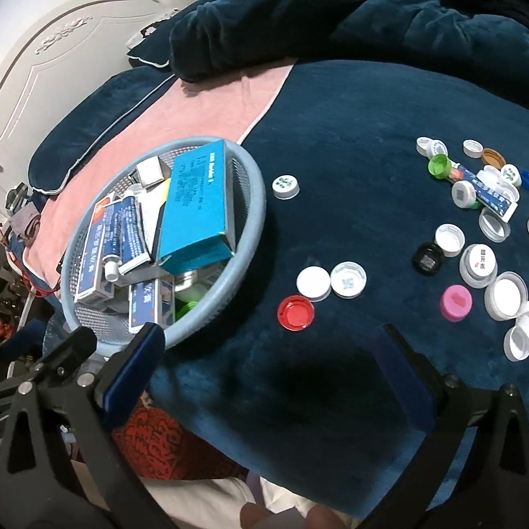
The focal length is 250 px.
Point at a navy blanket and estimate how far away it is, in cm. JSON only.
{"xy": [350, 122], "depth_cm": 32.2}
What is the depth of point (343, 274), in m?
0.206
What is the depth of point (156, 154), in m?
0.289
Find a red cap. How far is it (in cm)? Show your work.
Position in the image: (296, 312)
Edges: (276, 313), (314, 313)
Apparent size = 314 − 276 = 38 px
Actual size ≈ 3.2 cm
Depth = focal length × actual size / apparent size = 250 × 3.2 / 38 = 21.1 cm
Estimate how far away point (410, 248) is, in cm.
20.7
